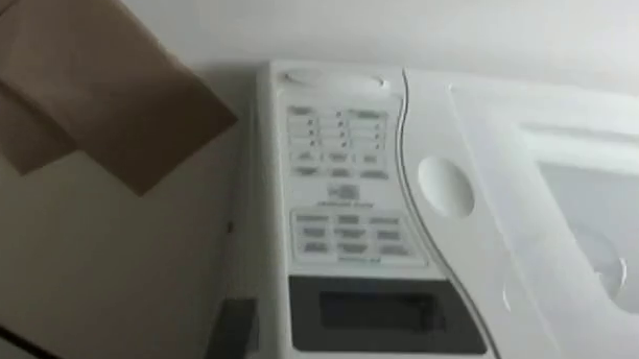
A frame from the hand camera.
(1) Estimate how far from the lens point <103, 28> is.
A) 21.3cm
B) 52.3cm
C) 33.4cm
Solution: B)
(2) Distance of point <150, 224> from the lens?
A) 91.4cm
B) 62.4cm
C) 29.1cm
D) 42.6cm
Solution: B)
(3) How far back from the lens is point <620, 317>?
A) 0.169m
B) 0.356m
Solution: B)
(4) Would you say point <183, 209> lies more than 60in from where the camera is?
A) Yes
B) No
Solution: B)
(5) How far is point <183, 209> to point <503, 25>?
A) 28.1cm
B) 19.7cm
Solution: A)
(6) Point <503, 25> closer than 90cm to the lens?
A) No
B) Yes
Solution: B)
